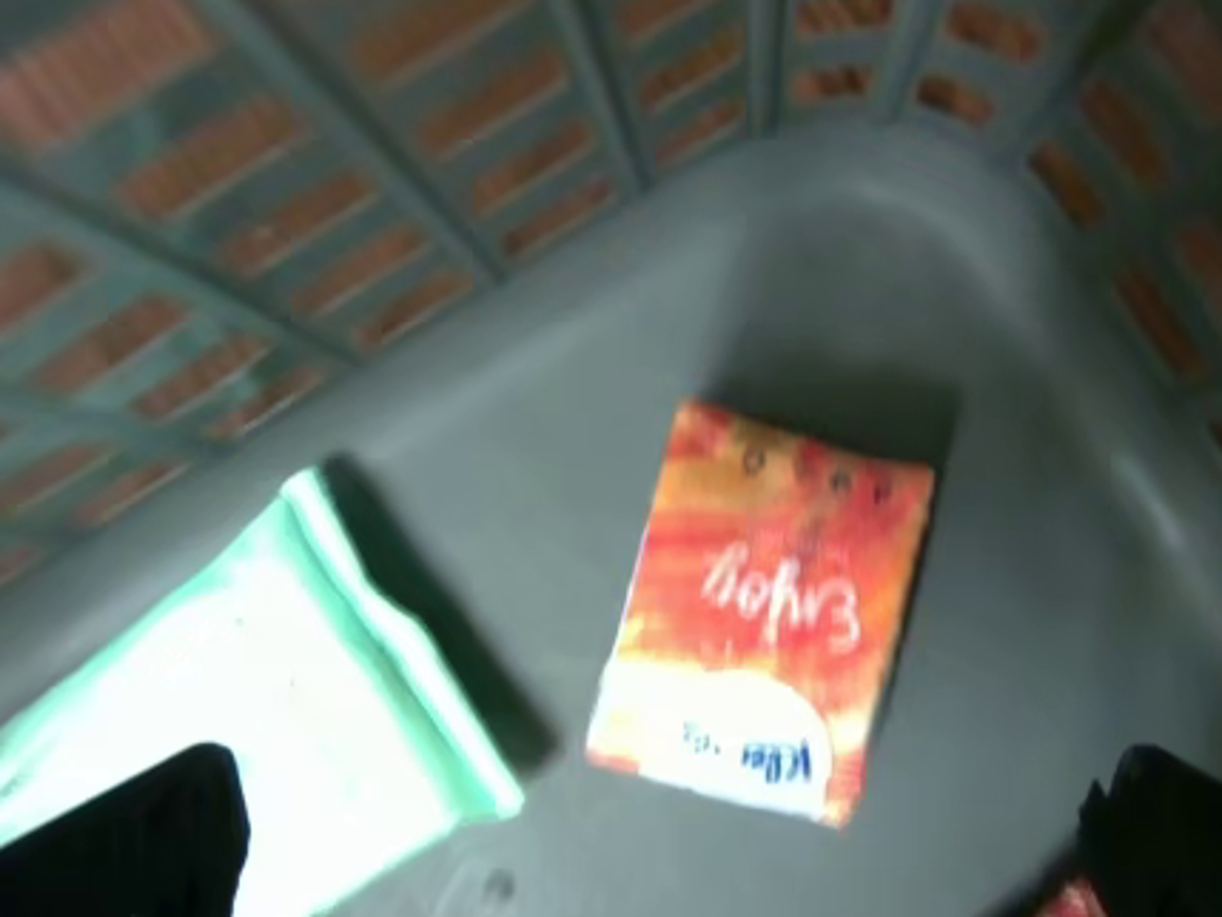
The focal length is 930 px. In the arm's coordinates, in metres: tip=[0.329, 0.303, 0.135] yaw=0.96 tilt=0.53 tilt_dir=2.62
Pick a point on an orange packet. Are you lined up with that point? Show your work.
Orange packet: pixel (747, 670)
Where the gripper would land: (679, 676)
Gap right in the image ≈ 0.013 m
Gap up in the image ≈ 0.001 m
Image right, in the arm's axes = (cos(yaw), sin(yaw)) = (cos(0.96), sin(0.96)) = (0.574, 0.819)
Image up, in the arm's axes = (-sin(yaw), cos(yaw)) = (-0.819, 0.574)
Move = gap right × image right + gap up × image up = 0.013 × (0.574, 0.819) + 0.001 × (-0.819, 0.574) = (0.007, 0.011) m
New position = tip + move = (0.329, 0.303) + (0.007, 0.011) = (0.336, 0.314) m
Length of the move = √(0.007² + 0.011²) = 0.013 m
Lined up (within 0.02 m)? 0.013 < 0.02, so yes
